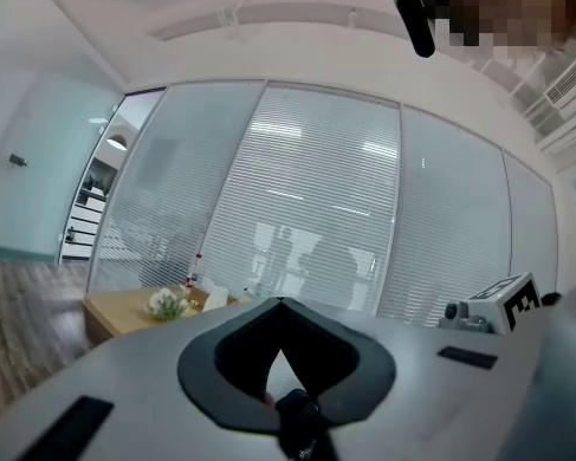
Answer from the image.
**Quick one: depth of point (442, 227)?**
about 917 mm

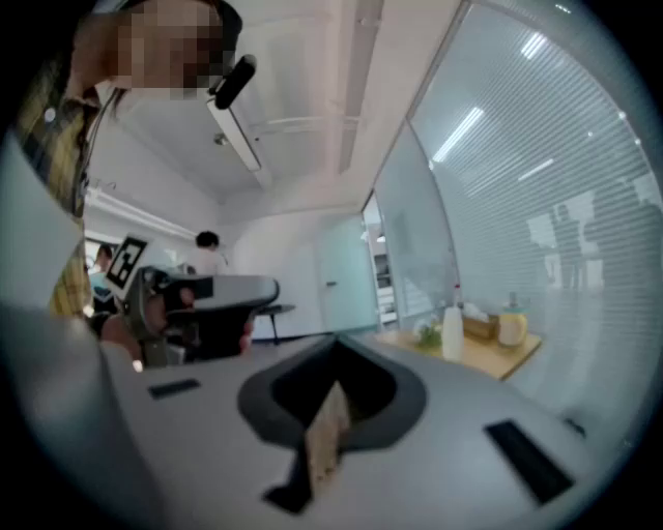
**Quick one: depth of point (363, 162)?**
about 2409 mm

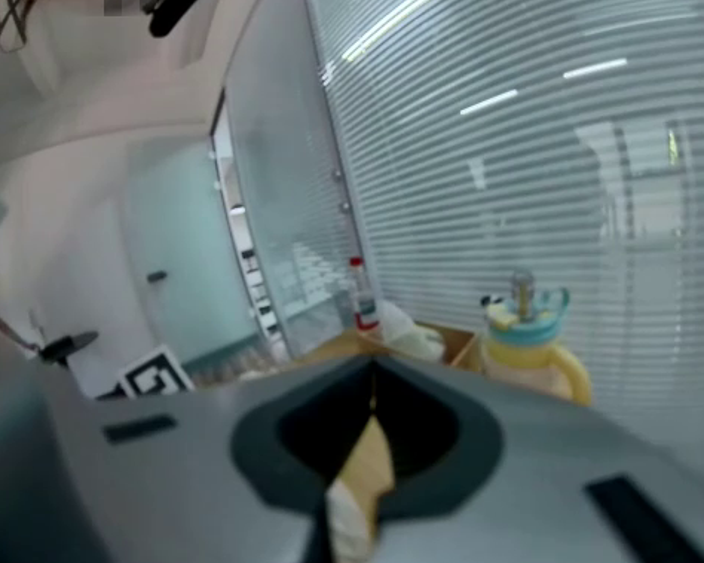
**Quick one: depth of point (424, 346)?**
about 404 mm

